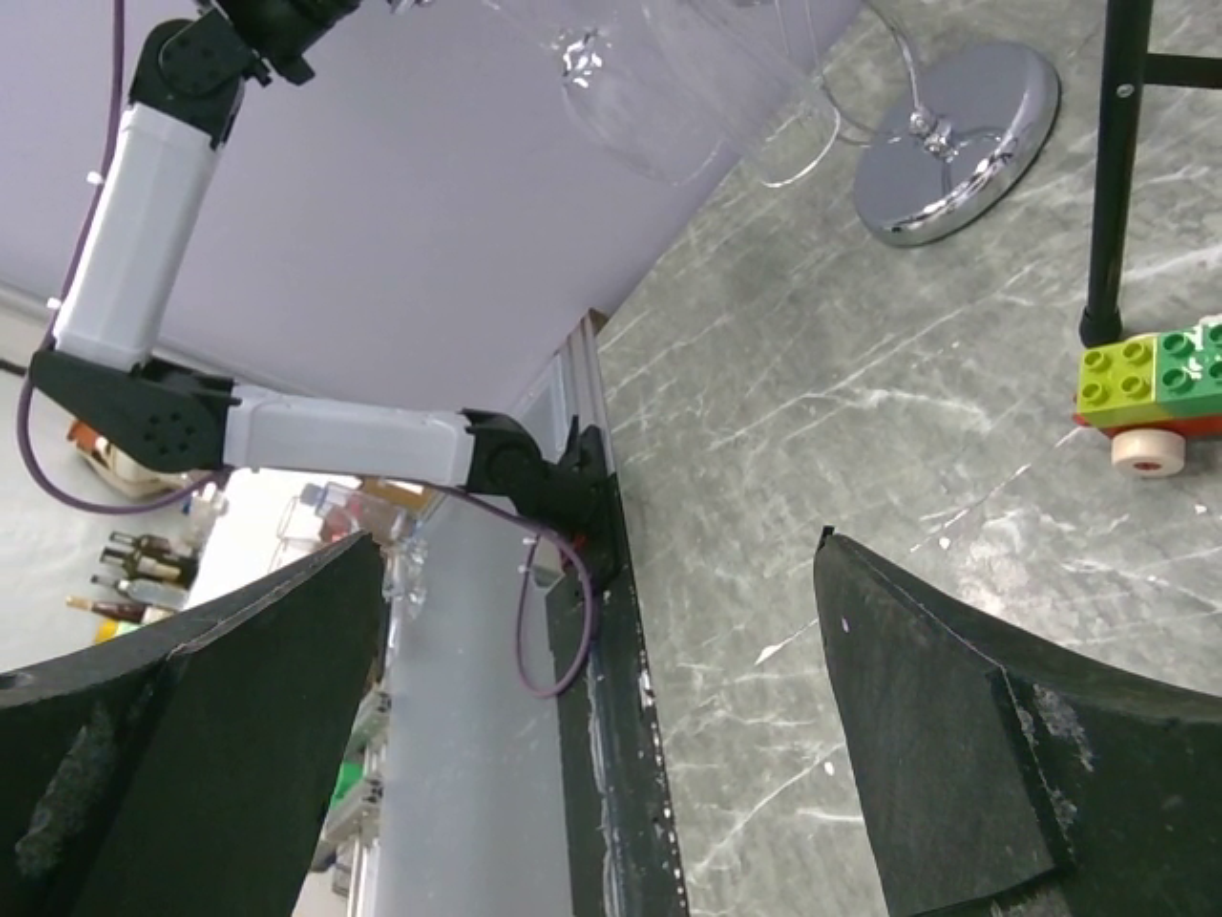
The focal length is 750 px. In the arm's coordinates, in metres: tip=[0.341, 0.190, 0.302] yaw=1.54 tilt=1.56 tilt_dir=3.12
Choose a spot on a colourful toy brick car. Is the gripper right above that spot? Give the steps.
Colourful toy brick car: pixel (1152, 386)
Spot straight below the gripper: (1195, 798)
Gap right in the picture ≈ 0.064 m (measured in the arm's xy plane; from this camera angle, the point appears left of the landing spot)
Gap up in the picture ≈ 0.140 m
Picture right, in the arm's axes = (cos(yaw), sin(yaw)) = (cos(1.54), sin(1.54)) = (0.031, 1.000)
Picture up, in the arm's axes = (-sin(yaw), cos(yaw)) = (-1.000, 0.031)
Move = gap right × picture right + gap up × picture up = 0.064 × (0.031, 1.000) + 0.140 × (-1.000, 0.031) = (-0.138, 0.068) m
Target = tip + move = (0.341, 0.190) + (-0.138, 0.068) = (0.203, 0.258) m
Distance to move = √((-0.138)² + 0.068²) = 0.154 m
Lined up (within 0.02 m)? 0.154 ≥ 0.02, so no
